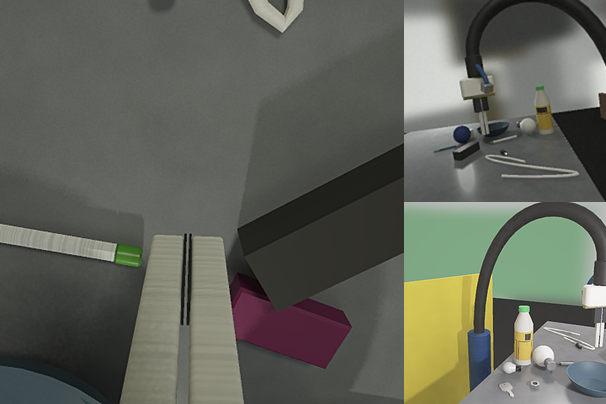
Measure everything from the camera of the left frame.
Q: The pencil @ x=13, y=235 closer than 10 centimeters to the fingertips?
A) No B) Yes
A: B
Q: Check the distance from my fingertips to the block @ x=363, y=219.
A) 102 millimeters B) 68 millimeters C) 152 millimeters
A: B
